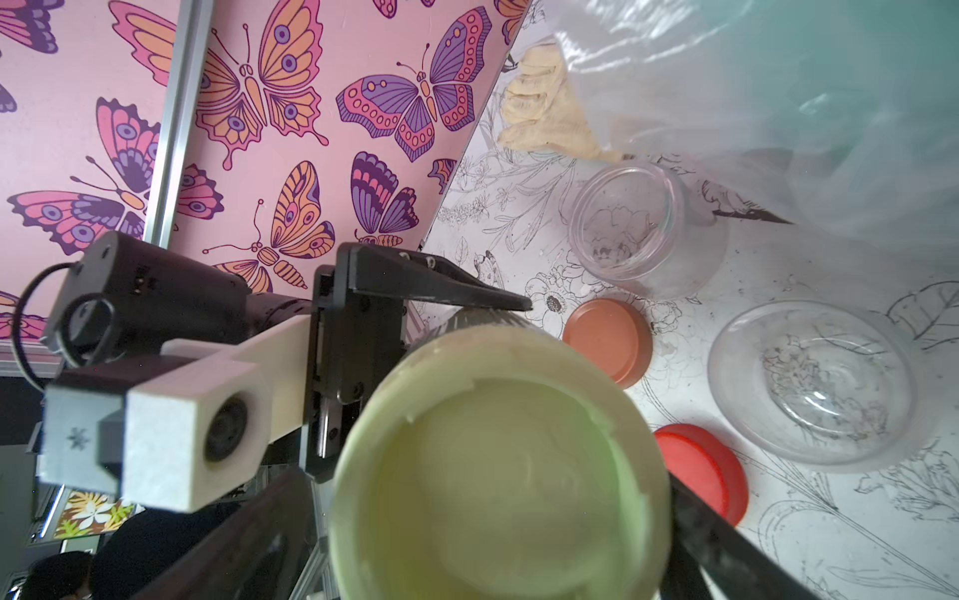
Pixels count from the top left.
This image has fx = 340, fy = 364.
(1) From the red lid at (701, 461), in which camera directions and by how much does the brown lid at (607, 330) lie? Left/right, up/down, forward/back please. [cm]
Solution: 3.3 cm to the left, 7.8 cm up, 8.2 cm forward
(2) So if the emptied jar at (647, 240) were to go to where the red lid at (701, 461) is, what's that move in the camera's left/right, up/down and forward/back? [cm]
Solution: 4.7 cm to the right, 14.2 cm down, 1.8 cm forward
